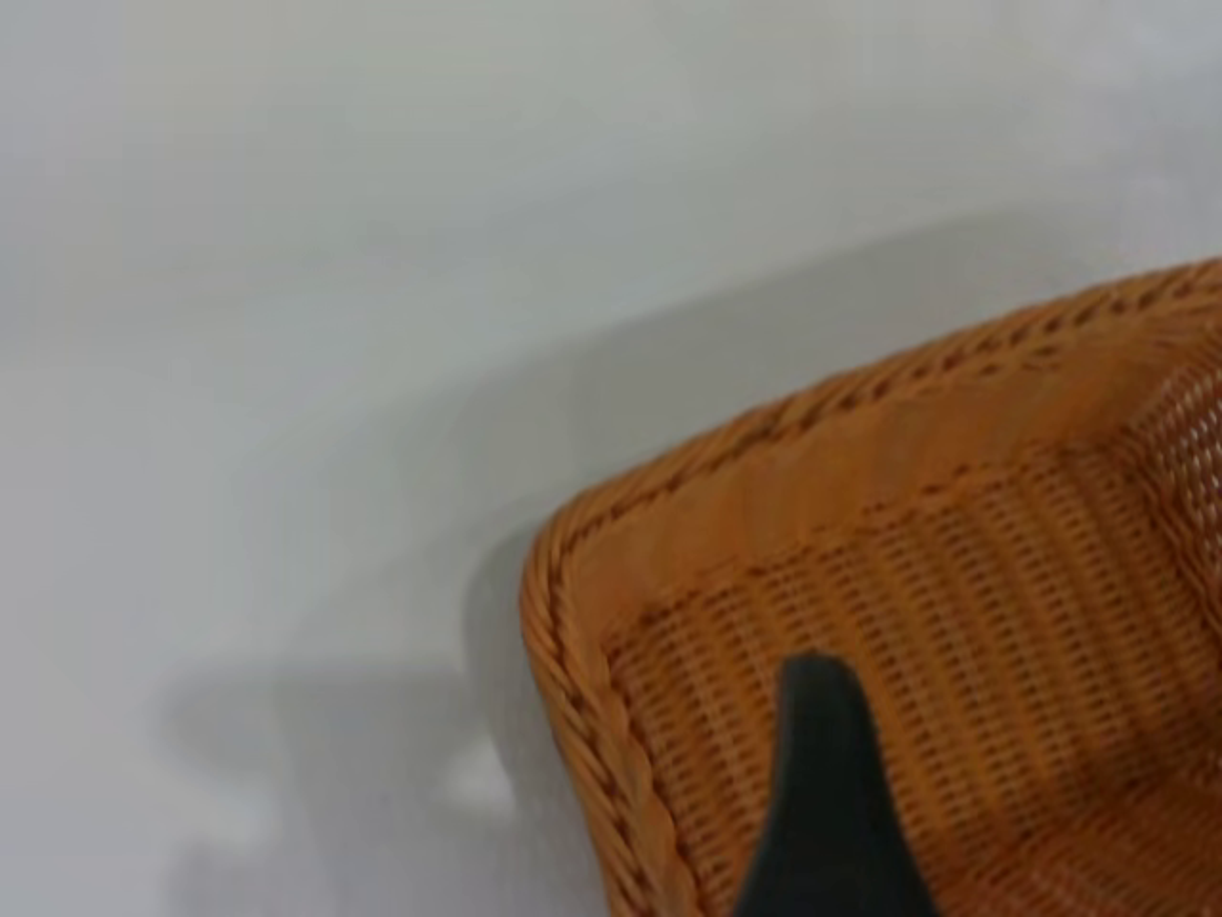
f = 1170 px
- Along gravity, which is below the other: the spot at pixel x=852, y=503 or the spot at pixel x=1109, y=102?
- The spot at pixel x=1109, y=102.
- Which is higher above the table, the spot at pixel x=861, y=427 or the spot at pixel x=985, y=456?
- The spot at pixel x=861, y=427.
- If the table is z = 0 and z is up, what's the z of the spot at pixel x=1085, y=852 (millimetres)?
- Around 34 mm.
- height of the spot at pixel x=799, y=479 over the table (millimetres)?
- Around 57 mm.
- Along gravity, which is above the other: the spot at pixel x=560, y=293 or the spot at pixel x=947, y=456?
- The spot at pixel x=947, y=456.
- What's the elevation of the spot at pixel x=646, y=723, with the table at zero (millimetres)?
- Around 15 mm.
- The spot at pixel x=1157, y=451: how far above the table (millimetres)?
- Around 27 mm.
